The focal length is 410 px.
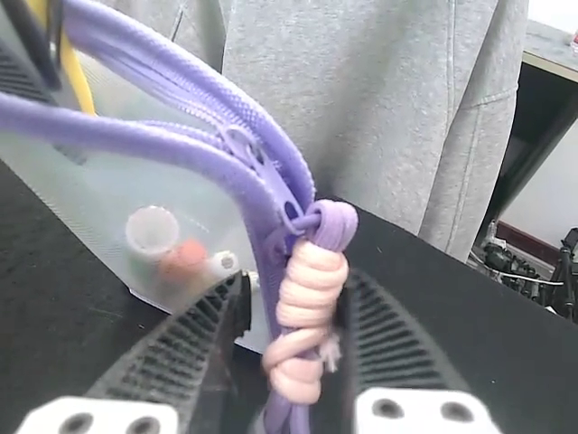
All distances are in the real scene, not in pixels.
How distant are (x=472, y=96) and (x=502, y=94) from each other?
0.03 m

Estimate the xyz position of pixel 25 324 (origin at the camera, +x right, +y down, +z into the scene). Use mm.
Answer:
(-161, 63, 242)

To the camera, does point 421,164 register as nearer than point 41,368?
No

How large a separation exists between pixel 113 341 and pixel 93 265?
60 mm

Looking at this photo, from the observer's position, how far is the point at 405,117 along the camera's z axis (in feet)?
1.32

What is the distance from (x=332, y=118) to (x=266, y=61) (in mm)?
94

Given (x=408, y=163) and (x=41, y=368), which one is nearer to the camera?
(x=41, y=368)

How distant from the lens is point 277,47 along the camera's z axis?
1.398 feet

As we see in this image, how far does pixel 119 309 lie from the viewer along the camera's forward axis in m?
0.26

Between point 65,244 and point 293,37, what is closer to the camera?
point 65,244

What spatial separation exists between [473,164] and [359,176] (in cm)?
11.8

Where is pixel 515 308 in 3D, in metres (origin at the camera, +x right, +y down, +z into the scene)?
(0.181, 0.076, 0.339)

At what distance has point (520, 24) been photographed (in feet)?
1.18

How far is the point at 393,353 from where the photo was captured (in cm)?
9.4

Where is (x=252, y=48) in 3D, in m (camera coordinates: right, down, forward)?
(-0.048, -0.182, 0.440)

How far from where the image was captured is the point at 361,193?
43.9 centimetres

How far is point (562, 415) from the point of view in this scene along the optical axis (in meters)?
0.28

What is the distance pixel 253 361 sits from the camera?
25.6cm

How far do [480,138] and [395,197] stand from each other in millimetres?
103

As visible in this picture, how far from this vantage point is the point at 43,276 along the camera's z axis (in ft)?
0.87

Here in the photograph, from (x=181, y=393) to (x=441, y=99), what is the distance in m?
0.37
